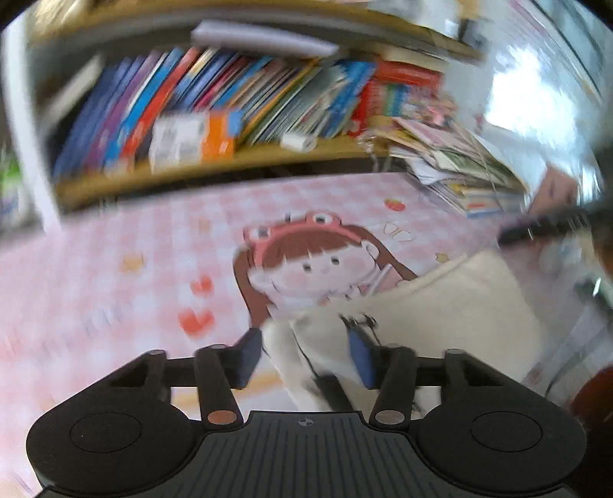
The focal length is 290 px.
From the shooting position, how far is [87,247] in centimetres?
30.9

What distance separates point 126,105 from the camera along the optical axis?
0.352 meters

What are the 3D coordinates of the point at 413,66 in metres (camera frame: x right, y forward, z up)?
(0.246, 0.515, 0.460)

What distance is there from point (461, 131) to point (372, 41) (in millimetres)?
281

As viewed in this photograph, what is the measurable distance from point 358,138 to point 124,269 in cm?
49.3

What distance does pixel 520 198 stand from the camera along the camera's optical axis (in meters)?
0.488

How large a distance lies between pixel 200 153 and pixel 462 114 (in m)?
0.622

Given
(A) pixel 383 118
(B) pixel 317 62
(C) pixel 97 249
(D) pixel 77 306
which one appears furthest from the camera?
(A) pixel 383 118

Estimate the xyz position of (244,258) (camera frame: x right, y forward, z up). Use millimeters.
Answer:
(-72, 325, 7)

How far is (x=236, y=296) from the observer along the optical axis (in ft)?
0.923

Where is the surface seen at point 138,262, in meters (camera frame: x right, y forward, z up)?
(-0.201, 0.301, 0.003)

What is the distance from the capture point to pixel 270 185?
0.462 m

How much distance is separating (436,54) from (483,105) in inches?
6.73

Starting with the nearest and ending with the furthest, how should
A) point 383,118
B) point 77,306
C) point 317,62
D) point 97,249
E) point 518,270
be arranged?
1. point 77,306
2. point 97,249
3. point 518,270
4. point 317,62
5. point 383,118

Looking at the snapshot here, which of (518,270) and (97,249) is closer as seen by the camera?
(97,249)

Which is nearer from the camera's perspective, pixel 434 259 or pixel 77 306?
pixel 77 306

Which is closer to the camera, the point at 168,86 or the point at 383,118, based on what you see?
the point at 168,86

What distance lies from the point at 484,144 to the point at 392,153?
20.8cm

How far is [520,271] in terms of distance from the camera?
363 millimetres

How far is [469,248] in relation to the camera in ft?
1.281

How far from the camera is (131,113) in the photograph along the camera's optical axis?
14.45 inches

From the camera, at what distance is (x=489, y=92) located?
1.646 ft

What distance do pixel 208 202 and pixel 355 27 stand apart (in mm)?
462
